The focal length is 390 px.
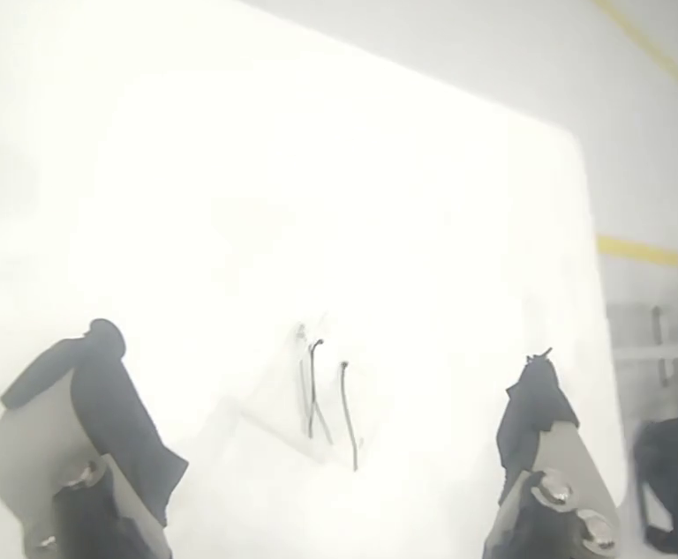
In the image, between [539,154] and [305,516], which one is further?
[539,154]

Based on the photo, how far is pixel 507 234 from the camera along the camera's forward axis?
536 millimetres

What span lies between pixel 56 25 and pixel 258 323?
9.12 inches

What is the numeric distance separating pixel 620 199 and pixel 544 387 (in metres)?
2.83

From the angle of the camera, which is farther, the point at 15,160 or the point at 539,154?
the point at 539,154

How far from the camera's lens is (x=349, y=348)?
0.36 metres

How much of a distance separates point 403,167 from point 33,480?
426 millimetres

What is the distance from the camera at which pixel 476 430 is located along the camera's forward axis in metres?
0.42

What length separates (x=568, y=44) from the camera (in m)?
2.37

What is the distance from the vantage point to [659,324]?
244.4 centimetres

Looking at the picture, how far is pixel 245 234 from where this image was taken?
1.069 ft

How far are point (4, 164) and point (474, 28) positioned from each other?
202.6 cm

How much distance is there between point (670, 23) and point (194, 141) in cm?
435.8

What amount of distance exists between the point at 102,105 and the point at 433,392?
370 mm

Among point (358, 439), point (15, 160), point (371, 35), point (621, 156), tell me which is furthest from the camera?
point (621, 156)

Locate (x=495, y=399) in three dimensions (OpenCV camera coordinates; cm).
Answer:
(18.8, 14.8, 45.6)

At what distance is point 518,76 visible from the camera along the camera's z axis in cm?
202.1

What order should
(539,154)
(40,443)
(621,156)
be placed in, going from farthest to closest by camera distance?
(621,156)
(539,154)
(40,443)

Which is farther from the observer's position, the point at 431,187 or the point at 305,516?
the point at 431,187

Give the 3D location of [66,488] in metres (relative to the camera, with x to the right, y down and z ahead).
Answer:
(-0.053, 0.041, 0.069)

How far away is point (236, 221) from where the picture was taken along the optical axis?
1.063 feet

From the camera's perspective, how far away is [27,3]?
281mm

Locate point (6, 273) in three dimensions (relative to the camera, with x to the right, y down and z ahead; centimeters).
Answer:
(-19.5, -0.1, 23.1)
